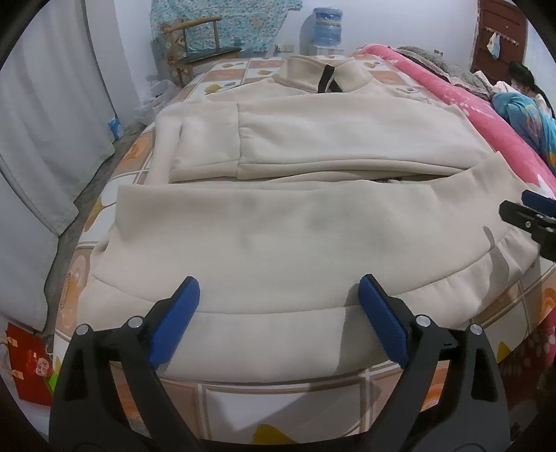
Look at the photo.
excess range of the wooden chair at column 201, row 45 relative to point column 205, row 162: 1150 mm
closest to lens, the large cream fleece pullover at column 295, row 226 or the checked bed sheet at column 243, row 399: the checked bed sheet
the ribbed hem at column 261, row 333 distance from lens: 107 mm
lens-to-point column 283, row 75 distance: 292 mm
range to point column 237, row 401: 85 mm
